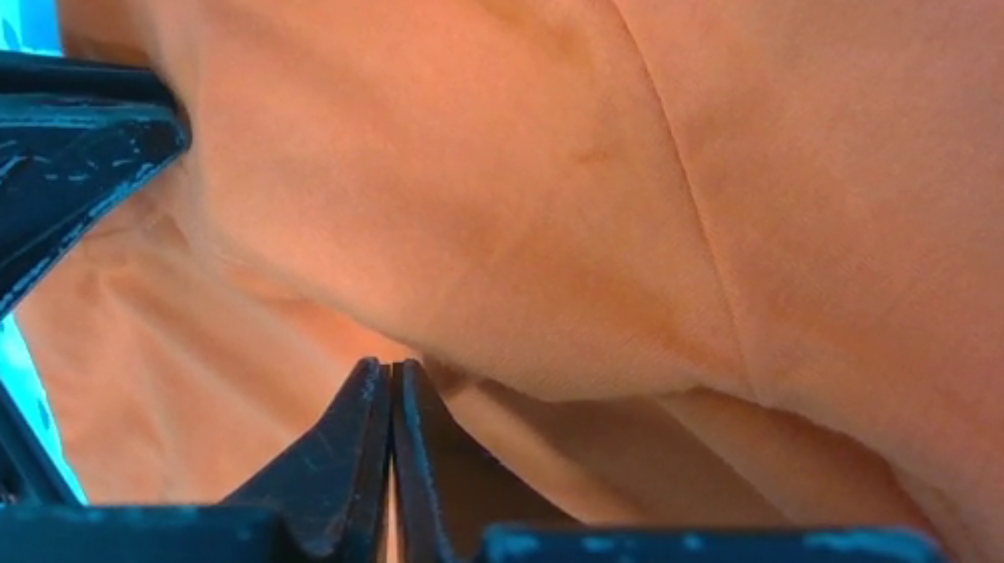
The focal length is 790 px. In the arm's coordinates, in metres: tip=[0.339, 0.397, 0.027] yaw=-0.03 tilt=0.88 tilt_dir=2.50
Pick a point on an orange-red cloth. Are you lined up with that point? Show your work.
Orange-red cloth: pixel (604, 99)
Spot straight below the gripper: (410, 361)
Gap right in the image ≈ 0.036 m
Gap up in the image ≈ 0.056 m
Image right, in the arm's axes = (cos(yaw), sin(yaw)) = (cos(-0.03), sin(-0.03)) = (1.000, -0.030)
Image up, in the arm's axes = (-sin(yaw), cos(yaw)) = (0.030, 1.000)
Move = gap right × image right + gap up × image up = 0.036 × (1.000, -0.030) + 0.056 × (0.030, 1.000) = (0.038, 0.055) m
Target = tip + move = (0.339, 0.397) + (0.038, 0.055) = (0.377, 0.452) m
Distance to move = √(0.038² + 0.055²) = 0.067 m
Lined up (within 0.02 m)? 0.067 ≥ 0.02, so no
